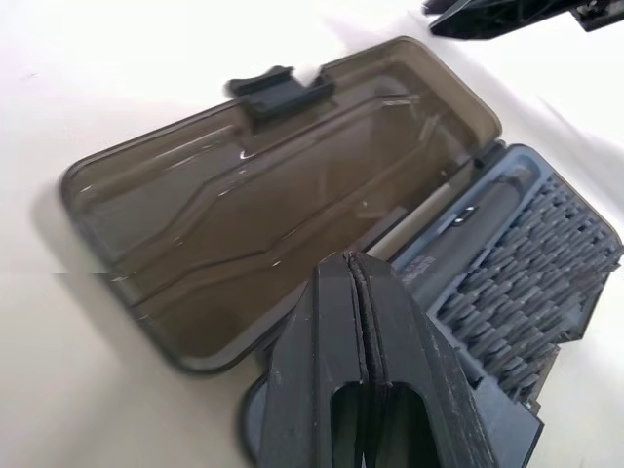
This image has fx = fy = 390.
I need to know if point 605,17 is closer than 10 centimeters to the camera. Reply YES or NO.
NO
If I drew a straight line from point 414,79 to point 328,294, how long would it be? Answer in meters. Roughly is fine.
~0.17 meters
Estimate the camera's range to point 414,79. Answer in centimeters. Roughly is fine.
Somewhere near 21 centimeters.
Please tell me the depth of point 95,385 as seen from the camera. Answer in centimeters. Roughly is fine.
That's 10 centimeters.
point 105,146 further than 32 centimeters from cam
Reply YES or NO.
NO
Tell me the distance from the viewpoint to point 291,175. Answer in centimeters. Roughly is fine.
15 centimeters or so.
